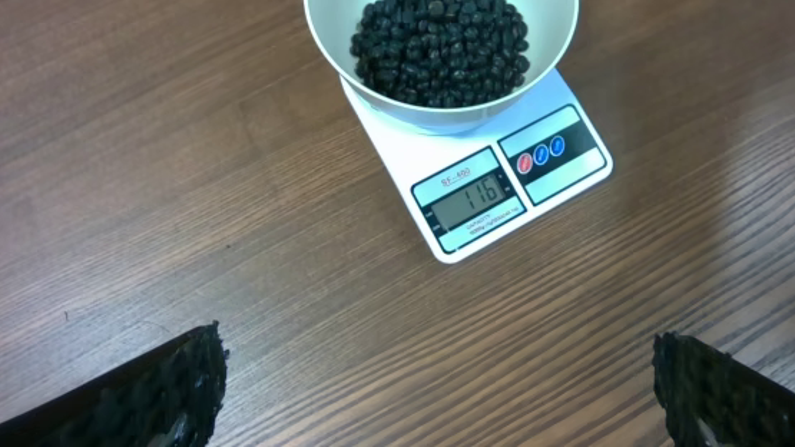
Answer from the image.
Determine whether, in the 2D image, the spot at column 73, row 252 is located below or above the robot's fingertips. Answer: In the 2D image, the spot at column 73, row 252 is above the robot's fingertips.
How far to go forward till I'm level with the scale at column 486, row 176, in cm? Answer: Approx. 23.5 cm.
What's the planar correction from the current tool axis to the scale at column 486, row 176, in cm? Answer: The in-plane displacement from the gripper axis to the scale at column 486, row 176 amounts to 2.5 cm to the right and 6.7 cm down.
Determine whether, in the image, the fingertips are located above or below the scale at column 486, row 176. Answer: The fingertips appear below the scale at column 486, row 176 in the image.
